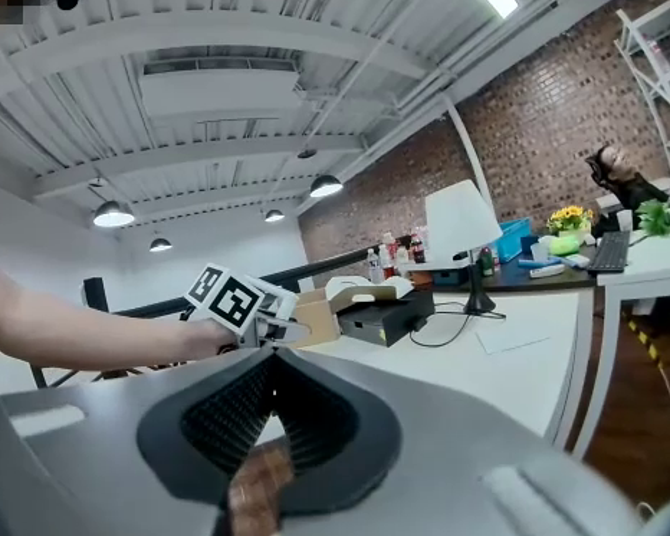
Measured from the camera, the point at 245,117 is 185.0 cm away.
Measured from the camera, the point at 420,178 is 330.0 cm away.
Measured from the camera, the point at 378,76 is 223.9 cm away.
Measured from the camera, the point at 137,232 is 400.2 cm away.
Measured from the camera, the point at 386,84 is 241.4 cm away.
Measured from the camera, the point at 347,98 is 226.1 cm away.
